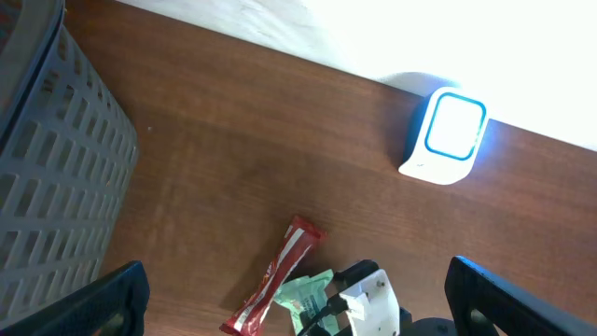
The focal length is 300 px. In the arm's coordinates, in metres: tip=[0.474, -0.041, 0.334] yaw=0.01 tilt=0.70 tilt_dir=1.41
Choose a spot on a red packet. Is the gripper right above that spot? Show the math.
Red packet: pixel (303, 236)
Spot straight below the gripper: (262, 248)
Error right in the picture ≈ 0.058 m
Error up in the picture ≈ 0.017 m
Picture right, in the arm's axes = (cos(yaw), sin(yaw)) = (cos(0.01), sin(0.01)) = (1.000, 0.010)
Picture up, in the arm's axes = (-sin(yaw), cos(yaw)) = (-0.010, 1.000)
Move = error right × picture right + error up × picture up = 0.058 × (1.000, 0.010) + 0.017 × (-0.010, 1.000) = (0.058, 0.018) m
New position = tip + move = (0.474, -0.041) + (0.058, 0.018) = (0.532, -0.023) m
Length of the move = √(0.058² + 0.018²) = 0.061 m
Lined up (within 0.02 m)? 0.061 ≥ 0.02, so no
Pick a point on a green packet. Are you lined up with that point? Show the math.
Green packet: pixel (301, 297)
Spot straight below the gripper: (262, 248)
Error right in the picture ≈ 0.050 m
Error up in the picture ≈ -0.060 m
Picture right, in the arm's axes = (cos(yaw), sin(yaw)) = (cos(0.01), sin(0.01)) = (1.000, 0.010)
Picture up, in the arm's axes = (-sin(yaw), cos(yaw)) = (-0.010, 1.000)
Move = error right × picture right + error up × picture up = 0.050 × (1.000, 0.010) + (-0.060) × (-0.010, 1.000) = (0.051, -0.059) m
New position = tip + move = (0.474, -0.041) + (0.051, -0.059) = (0.525, -0.100) m
Length of the move = √(0.051² + (-0.059)²) = 0.078 m
Lined up (within 0.02 m)? 0.078 ≥ 0.02, so no
